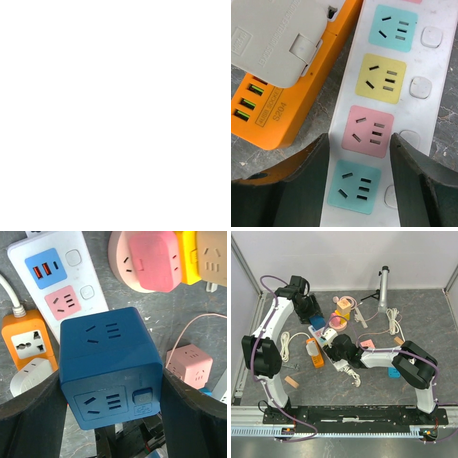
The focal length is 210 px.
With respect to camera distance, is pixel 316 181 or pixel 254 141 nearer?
pixel 316 181

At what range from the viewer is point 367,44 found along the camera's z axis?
0.520ft

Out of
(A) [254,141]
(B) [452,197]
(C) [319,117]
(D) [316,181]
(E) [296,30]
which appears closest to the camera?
(B) [452,197]

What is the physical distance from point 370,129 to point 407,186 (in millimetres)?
65

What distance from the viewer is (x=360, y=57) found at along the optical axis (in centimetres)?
15.8

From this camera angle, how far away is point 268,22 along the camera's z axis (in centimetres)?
12.7

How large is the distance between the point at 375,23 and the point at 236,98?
0.400 ft

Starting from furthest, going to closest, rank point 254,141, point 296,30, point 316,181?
point 254,141 > point 296,30 > point 316,181

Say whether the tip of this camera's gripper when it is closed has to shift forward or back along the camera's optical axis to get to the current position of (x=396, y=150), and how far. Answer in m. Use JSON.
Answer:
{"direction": "back", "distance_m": 0.031}

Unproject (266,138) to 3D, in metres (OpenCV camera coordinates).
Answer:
(-0.057, 0.019, 0.157)

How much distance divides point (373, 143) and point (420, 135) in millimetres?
36

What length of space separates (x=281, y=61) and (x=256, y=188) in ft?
0.353

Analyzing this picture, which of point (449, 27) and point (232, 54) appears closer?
point (232, 54)

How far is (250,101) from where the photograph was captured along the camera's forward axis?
0.160 m

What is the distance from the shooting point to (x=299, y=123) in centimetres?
17.7

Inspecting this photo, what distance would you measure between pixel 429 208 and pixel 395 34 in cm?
13.3

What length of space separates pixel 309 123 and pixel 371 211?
0.295 feet

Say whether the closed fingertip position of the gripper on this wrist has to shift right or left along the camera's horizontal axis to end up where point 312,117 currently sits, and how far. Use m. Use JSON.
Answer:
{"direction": "left", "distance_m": 0.040}

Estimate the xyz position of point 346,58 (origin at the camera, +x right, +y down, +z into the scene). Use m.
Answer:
(0.002, -0.050, 0.188)

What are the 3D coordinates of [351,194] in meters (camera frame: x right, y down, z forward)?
(0.006, 0.059, 0.149)

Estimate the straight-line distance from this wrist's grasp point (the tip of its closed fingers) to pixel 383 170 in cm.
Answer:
3.0

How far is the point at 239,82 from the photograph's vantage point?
0.196 m

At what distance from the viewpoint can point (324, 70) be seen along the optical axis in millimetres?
171

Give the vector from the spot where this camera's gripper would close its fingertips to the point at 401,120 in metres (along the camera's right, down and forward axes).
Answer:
(0.032, -0.012, 0.002)

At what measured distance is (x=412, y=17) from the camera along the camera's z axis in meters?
0.158

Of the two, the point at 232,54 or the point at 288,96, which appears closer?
the point at 232,54

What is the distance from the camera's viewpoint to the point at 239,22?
0.393ft
